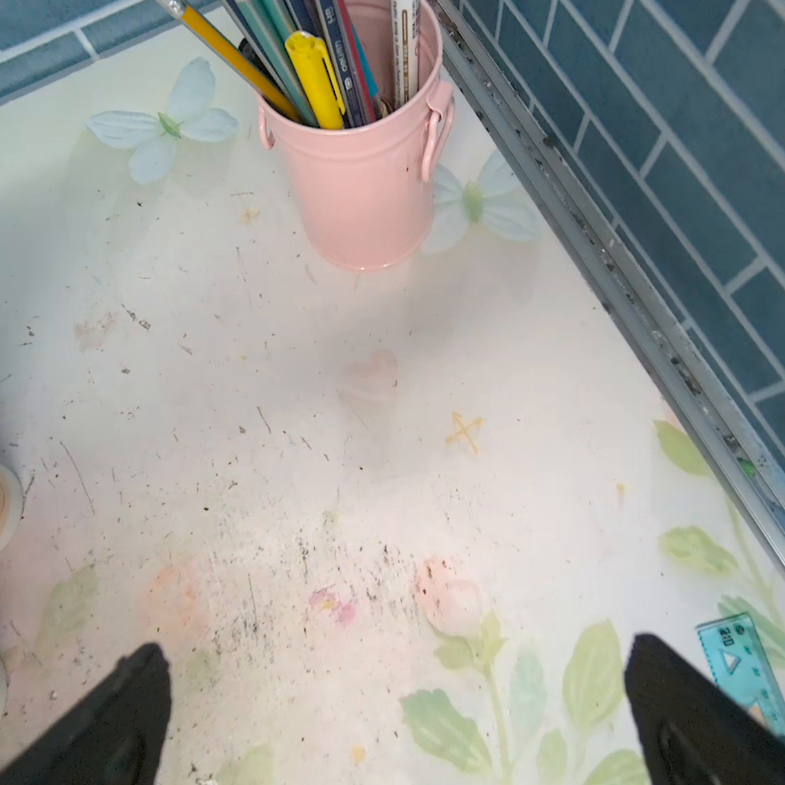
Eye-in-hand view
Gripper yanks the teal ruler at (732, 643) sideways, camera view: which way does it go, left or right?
Left

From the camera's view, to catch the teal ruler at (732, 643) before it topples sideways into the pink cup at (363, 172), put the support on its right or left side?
Left

